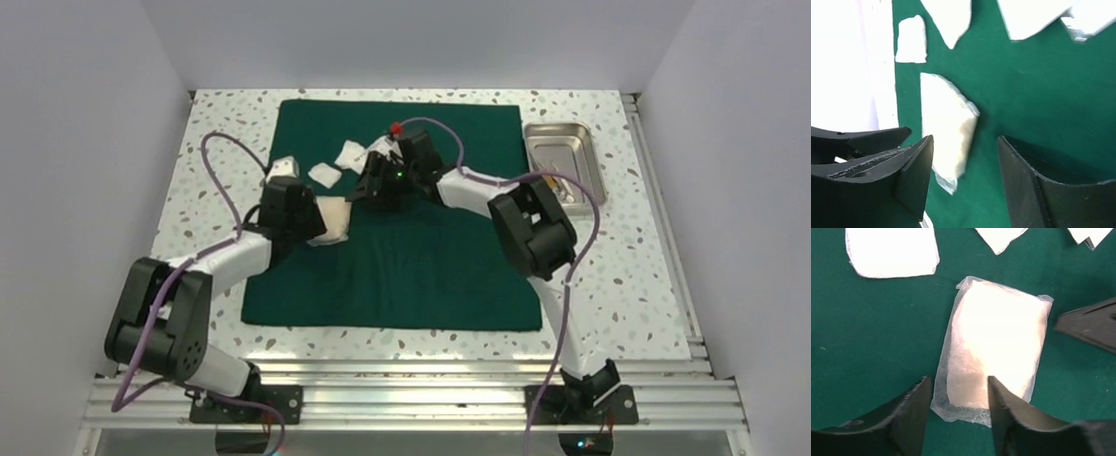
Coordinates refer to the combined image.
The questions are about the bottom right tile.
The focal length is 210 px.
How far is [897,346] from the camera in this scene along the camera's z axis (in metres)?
0.17

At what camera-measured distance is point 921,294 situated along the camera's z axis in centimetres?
17.2

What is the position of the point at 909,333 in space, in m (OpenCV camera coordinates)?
(-0.044, -0.007, 0.171)

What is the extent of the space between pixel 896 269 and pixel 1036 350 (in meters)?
0.14

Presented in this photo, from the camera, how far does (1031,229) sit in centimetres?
19.2

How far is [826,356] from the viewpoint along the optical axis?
0.518 ft

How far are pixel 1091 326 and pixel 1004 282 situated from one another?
8.3 cm

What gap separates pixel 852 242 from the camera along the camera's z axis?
0.519ft

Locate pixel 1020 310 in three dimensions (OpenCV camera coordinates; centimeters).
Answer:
(4.9, -2.7, 17.5)

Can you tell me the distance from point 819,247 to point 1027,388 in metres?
0.20

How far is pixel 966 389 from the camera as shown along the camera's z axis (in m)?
0.17

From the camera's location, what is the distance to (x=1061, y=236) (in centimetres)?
20.0

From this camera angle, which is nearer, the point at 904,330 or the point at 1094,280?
the point at 904,330

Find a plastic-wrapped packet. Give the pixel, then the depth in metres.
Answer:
[996,349], 0.170 metres

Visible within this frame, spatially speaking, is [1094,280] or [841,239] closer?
[841,239]

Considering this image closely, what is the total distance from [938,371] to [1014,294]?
0.09 metres

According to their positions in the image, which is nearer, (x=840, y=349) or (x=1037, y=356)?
(x=840, y=349)

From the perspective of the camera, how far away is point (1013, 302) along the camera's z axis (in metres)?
0.17
